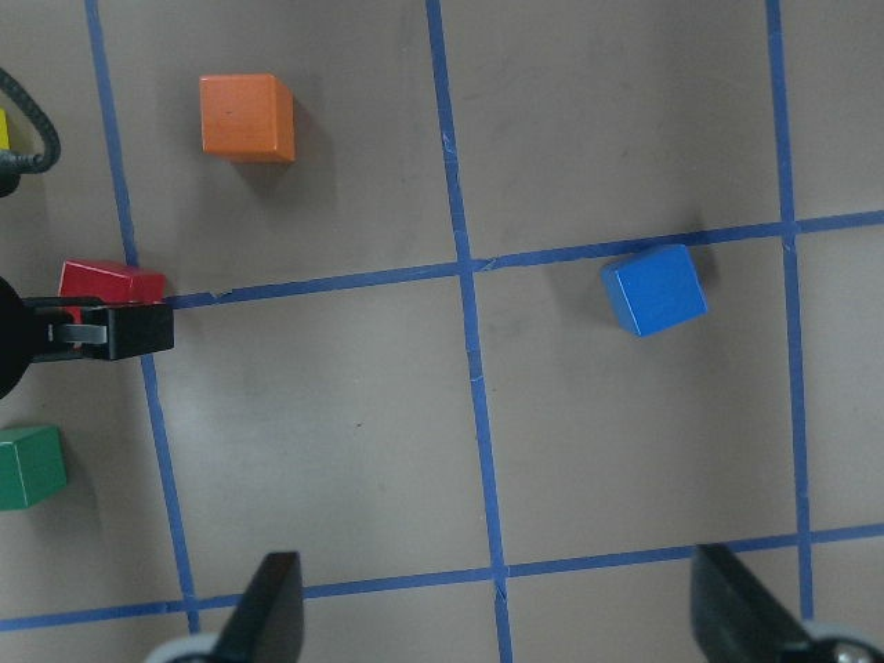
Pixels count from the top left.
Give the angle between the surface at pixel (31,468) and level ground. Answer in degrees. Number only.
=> 88
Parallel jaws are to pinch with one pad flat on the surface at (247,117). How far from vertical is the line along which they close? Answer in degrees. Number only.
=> 2
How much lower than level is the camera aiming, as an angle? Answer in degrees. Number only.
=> 83
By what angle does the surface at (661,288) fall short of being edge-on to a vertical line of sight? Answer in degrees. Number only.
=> 87
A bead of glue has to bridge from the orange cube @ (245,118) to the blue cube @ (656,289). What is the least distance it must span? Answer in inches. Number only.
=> 9.0
